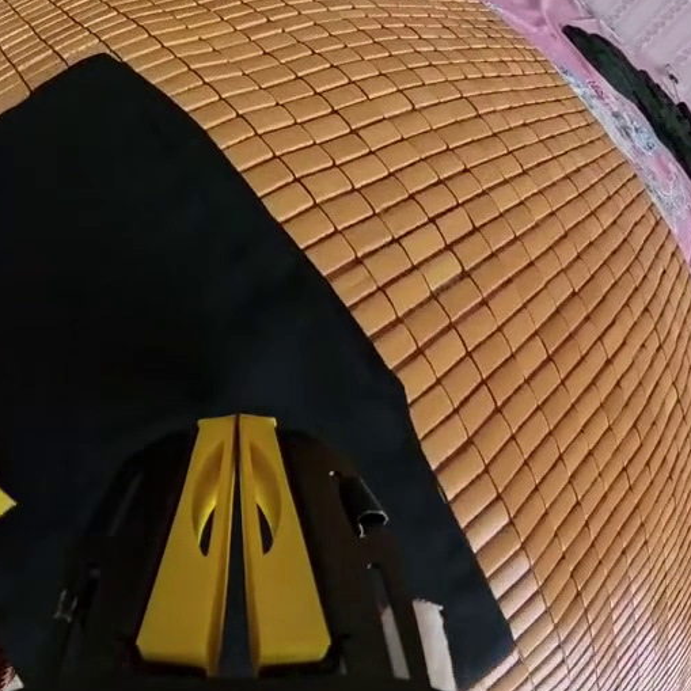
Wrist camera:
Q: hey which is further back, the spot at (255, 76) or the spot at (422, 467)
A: the spot at (255, 76)
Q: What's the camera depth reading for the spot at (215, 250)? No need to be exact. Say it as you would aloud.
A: twenty-seven centimetres
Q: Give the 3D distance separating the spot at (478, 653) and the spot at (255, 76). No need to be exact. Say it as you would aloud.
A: sixty-one centimetres
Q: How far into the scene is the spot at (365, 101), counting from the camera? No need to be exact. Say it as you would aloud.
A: thirty-eight centimetres
